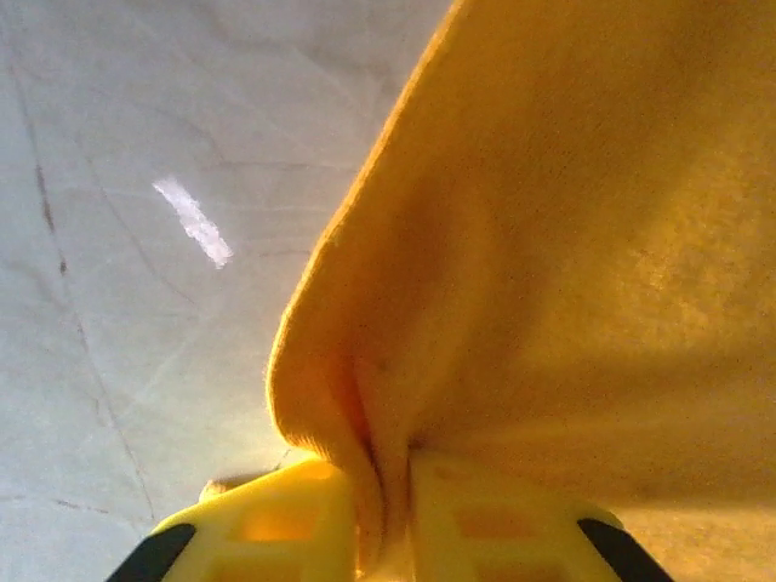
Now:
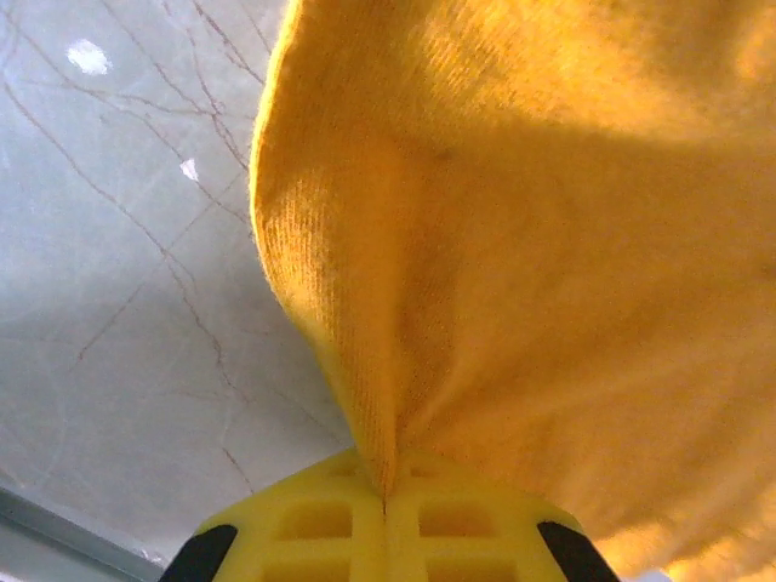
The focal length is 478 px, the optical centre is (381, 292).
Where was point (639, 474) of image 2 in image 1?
out of view
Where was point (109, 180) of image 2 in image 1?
out of view
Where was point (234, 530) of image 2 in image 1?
on the gripper
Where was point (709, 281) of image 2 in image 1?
out of view
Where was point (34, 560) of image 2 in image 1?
out of view
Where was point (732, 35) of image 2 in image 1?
out of view
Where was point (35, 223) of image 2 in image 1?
out of view
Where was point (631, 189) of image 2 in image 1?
out of view
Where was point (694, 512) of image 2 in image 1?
out of view
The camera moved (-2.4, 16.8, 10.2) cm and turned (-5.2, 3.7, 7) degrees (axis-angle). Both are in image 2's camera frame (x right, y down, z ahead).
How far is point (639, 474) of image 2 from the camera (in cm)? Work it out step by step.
Match in image 1: out of view, so can't triangulate
Depth by eye ~ 10.0 cm
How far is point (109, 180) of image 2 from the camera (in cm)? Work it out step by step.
Match in image 1: out of view, so can't triangulate
Depth by eye ~ 6.7 cm
